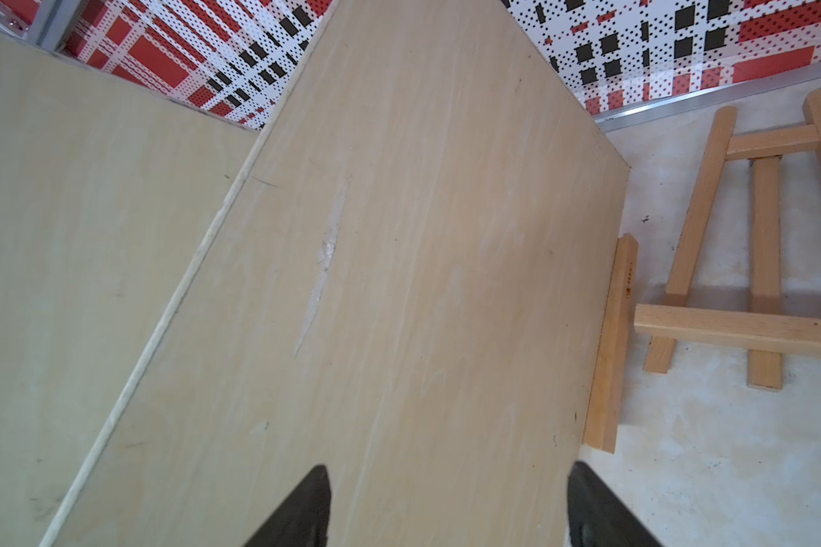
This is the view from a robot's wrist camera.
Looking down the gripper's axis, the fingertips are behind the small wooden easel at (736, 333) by 16.7 centimetres.
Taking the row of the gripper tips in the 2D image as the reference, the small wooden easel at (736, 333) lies above it.
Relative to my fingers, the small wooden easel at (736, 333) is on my right.
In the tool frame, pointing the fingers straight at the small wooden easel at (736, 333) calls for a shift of 23.4 centimetres to the right and 5.7 centimetres down.
